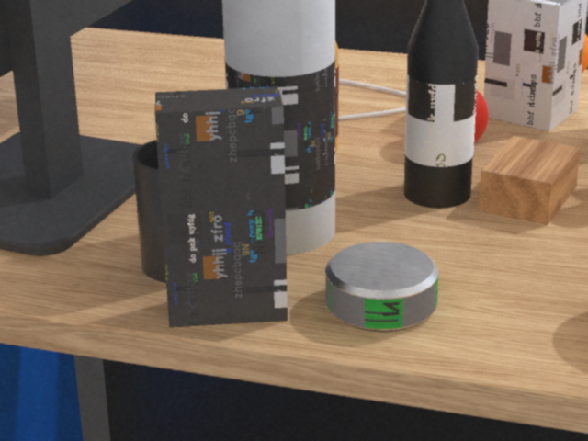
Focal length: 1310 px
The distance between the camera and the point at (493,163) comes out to 44.7 inches.
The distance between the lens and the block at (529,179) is 43.5 inches.
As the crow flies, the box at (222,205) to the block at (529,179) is 12.0 inches.
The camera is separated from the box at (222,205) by 36.7 inches.
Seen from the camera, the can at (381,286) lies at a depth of 37.6 inches.
